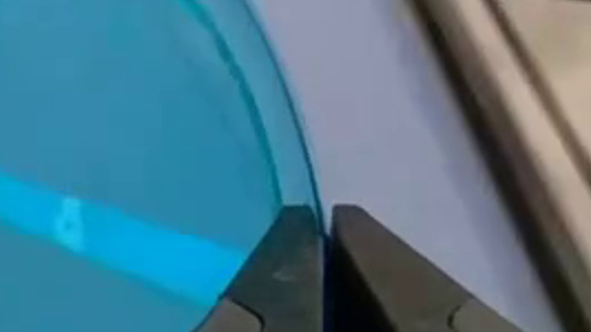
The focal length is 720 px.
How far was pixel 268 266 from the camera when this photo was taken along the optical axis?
3.30 inches

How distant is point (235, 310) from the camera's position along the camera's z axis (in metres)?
0.07

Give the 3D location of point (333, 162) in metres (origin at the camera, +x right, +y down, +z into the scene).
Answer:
(0.018, -0.002, 0.358)

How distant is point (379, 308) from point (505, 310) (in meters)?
0.29

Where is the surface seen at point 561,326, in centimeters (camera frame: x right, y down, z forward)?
(12.6, 7.7, 35.7)

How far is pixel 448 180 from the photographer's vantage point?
38.5cm

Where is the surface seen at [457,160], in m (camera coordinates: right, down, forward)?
(0.086, -0.003, 0.397)

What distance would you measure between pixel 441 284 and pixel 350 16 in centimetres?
36.8

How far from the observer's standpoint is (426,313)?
0.07 metres

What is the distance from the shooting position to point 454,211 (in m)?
0.37

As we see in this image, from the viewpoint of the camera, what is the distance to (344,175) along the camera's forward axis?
1.169 ft

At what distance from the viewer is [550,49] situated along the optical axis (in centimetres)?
210.9

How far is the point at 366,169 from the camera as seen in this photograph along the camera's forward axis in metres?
0.37

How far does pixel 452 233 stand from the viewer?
365mm

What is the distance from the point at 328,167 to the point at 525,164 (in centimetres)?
11.2
